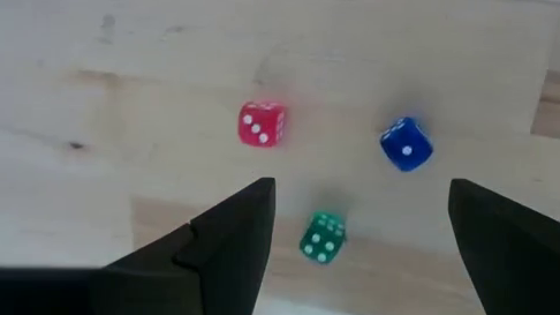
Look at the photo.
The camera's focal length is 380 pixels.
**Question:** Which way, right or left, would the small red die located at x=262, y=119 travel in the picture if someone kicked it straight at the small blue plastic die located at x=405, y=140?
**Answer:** right

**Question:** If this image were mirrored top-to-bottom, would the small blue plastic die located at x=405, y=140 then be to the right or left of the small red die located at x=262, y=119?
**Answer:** right

